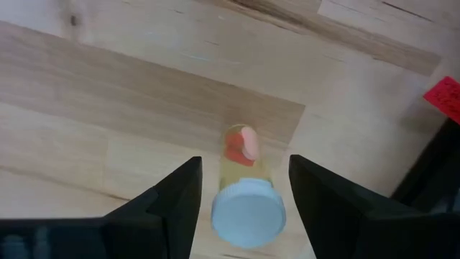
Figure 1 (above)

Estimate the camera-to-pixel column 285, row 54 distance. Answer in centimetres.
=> 12.0 centimeters.
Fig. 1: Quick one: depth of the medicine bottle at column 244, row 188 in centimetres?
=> 7.8 centimeters.
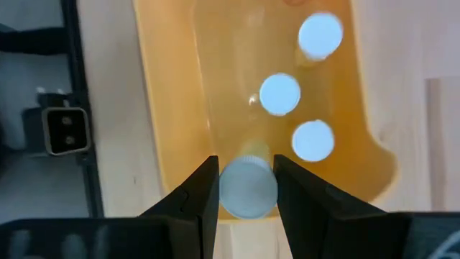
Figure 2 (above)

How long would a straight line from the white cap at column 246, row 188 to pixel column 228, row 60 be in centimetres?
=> 14.8 centimeters.
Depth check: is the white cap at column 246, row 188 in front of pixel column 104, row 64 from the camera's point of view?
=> Yes.
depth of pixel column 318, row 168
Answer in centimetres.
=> 18.3 centimeters.
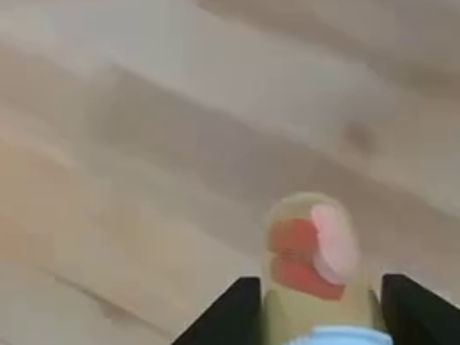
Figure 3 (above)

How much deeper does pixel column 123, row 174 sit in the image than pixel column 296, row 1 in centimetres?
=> 3.4 centimeters.
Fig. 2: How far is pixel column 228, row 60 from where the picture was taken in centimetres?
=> 21.8 centimeters.
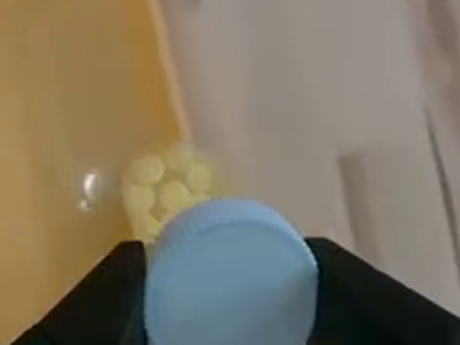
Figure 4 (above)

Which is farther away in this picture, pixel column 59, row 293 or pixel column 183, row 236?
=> Pixel column 59, row 293.
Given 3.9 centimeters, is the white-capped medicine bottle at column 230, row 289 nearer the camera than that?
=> No.
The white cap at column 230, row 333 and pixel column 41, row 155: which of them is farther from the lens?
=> Pixel column 41, row 155.
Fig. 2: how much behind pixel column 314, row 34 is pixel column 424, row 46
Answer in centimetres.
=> 4.4 centimeters.
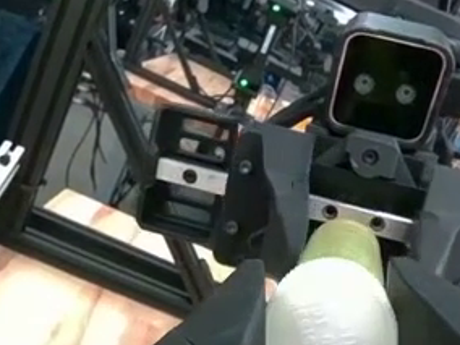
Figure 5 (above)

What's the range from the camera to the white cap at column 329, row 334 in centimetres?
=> 9.4 centimeters.
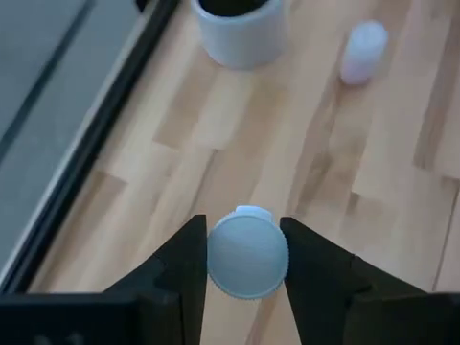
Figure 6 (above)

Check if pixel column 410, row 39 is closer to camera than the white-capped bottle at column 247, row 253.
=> No.
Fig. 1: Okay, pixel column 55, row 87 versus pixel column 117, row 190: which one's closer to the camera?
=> Pixel column 55, row 87.
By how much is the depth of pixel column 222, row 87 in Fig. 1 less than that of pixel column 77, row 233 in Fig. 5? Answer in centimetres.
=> 46.3 centimeters.
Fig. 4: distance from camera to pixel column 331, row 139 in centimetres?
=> 30.3 centimeters.
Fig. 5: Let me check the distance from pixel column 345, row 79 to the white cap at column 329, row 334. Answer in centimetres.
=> 14.8 centimeters.
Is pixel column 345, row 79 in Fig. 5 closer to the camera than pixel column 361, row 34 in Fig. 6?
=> Yes.
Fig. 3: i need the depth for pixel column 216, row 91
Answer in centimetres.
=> 20.3 centimeters.
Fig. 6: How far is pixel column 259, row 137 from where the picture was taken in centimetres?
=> 33.3 centimeters.
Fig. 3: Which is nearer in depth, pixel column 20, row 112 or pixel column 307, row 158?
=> Pixel column 307, row 158.
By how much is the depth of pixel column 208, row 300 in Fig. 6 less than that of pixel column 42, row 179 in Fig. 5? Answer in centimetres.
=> 25.3 centimeters.
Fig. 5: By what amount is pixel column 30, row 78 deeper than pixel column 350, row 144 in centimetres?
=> 29.0 centimeters.
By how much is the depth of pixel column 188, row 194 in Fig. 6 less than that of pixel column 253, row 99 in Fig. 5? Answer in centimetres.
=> 131.5 centimeters.
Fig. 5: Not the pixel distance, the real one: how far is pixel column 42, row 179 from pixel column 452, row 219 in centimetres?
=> 45.1 centimeters.
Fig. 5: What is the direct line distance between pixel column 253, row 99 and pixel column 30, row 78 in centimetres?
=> 117.2 centimeters.
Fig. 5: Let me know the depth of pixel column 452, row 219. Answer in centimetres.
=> 17.0 centimeters.
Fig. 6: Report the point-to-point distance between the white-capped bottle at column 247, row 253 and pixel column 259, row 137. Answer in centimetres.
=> 24.7 centimeters.
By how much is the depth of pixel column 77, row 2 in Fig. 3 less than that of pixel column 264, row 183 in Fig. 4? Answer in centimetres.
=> 8.5 centimeters.
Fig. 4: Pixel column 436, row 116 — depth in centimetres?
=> 30.7 centimeters.
